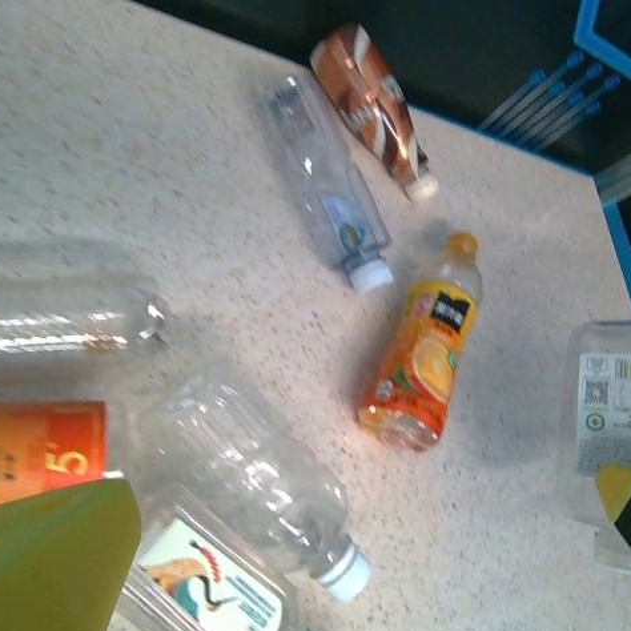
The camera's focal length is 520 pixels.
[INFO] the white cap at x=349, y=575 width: 28mm
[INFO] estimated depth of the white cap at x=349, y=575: 305mm
